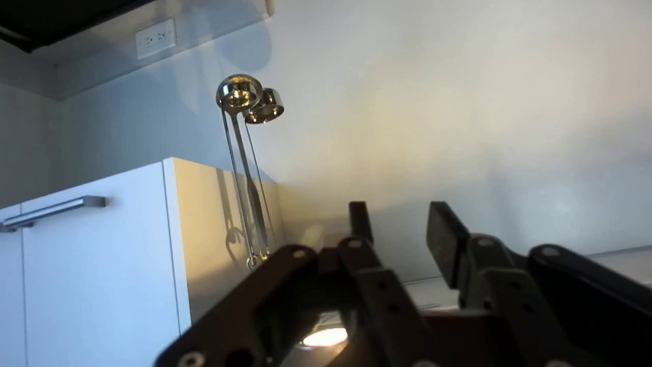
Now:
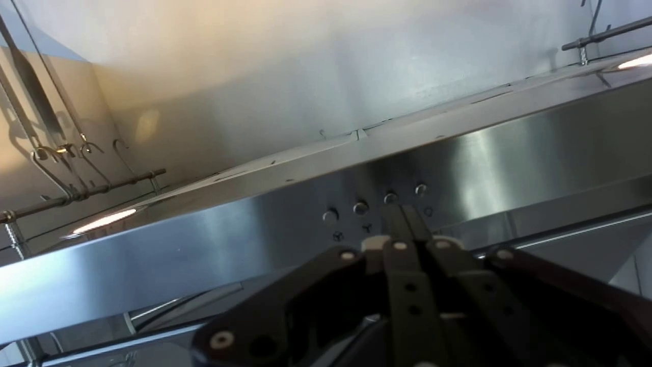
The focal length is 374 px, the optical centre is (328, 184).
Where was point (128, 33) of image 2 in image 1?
[310, 162]
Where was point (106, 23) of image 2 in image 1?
[294, 153]
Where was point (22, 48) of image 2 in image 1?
[252, 176]
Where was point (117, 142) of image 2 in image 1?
hidden
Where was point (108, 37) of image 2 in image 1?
[294, 164]
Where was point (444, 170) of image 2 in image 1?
out of view
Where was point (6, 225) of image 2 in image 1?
hidden
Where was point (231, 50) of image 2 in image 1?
[393, 181]
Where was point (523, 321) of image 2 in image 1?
on the gripper
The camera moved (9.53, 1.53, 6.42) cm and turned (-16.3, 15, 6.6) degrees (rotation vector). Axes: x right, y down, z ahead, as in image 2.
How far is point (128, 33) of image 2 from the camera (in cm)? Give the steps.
In image 1: (310, 162)
Lens distortion: small
Without the rotation = (310, 162) rotated by (16.3, -15, -6.6) degrees = (194, 54)
Disparity in x = 194 - 128 = 66 px
Pixels from centre = 194 - 328 = -134 px
Depth = (focal length * move right - pixels from centre * move ahead) / disparity = (374 * 9.53 - (-134) * 6.42) / 66 = (3564.22 - (-860.28)) / 66 = 4424.5 / 66 = 67.0 cm
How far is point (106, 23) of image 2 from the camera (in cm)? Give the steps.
In image 1: (294, 153)
Lens distortion: small
Without the rotation = (294, 153) rotated by (16.3, -15, -6.6) degrees = (173, 45)
Disparity in x = 173 - 106 = 67 px
Pixels from centre = 173 - 328 = -155 px
Depth = (focal length * move right - pixels from centre * move ahead) / disparity = (374 * 9.53 - (-155) * 6.42) / 67 = (3564.22 - (-995.1)) / 67 = 4559.32 / 67 = 68.0 cm
